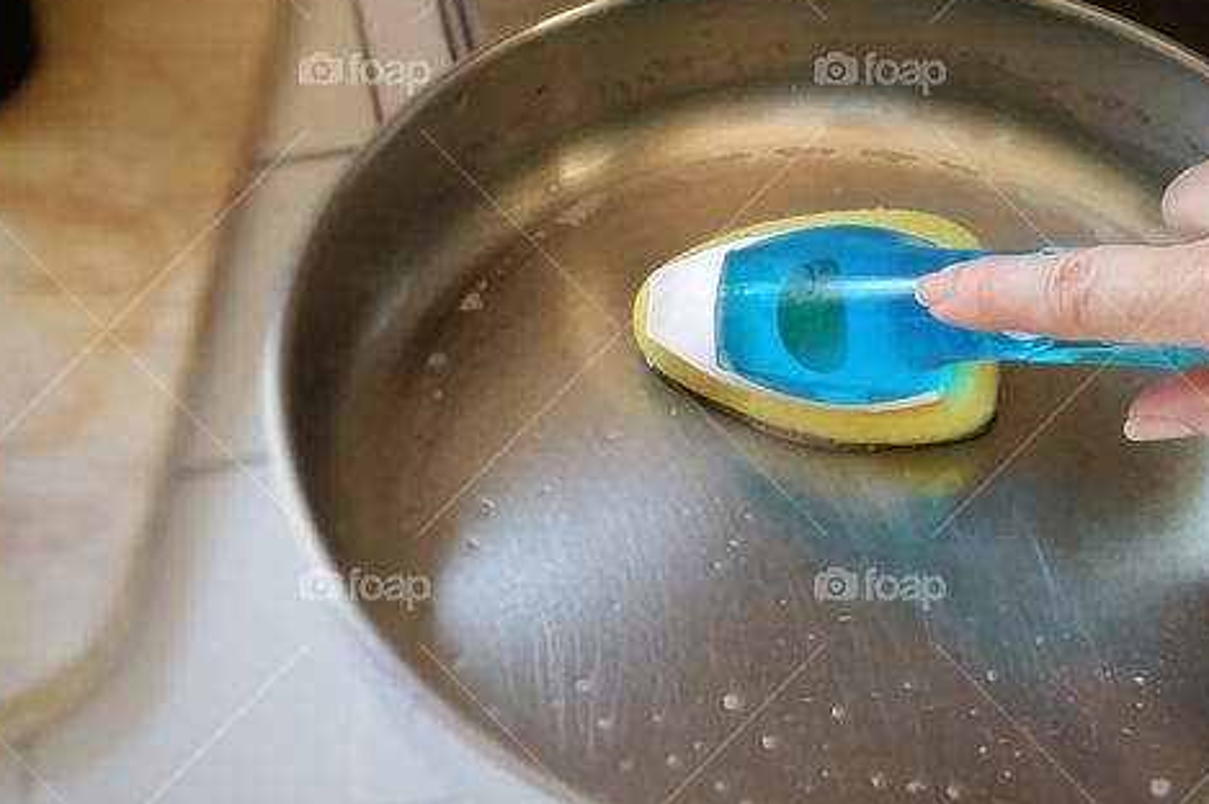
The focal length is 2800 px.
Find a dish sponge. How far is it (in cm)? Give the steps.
Pixel: (839, 421)
Edge pixels: (632, 333), (998, 385)
Span in the image = √((998 − 632)² + (385 − 333)²) = 370 px
Physical span ≈ 10.2 cm
Distance from the camera = focal length × physical span / span in the image = 2800 × 10.2 / 370 = 77.2 cm
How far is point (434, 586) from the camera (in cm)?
73.5
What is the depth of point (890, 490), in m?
0.768
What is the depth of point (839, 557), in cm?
75.4
